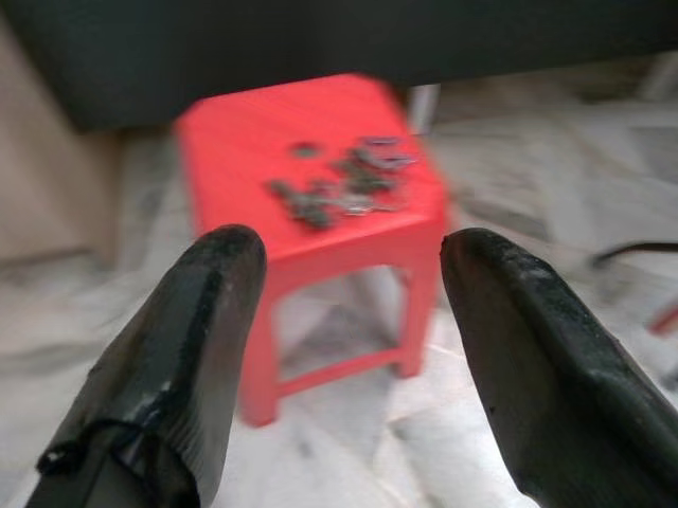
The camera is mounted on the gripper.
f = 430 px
[request] How far into the scene is point (275, 418), counting from the camera?
[reply] 74.4 cm
[request] Estimate the distance between the camera and point (265, 193).
[reply] 44.4 cm
[request] Is it the case that point (648, 350) is closer to the camera than point (224, 177)?
[reply] Nope
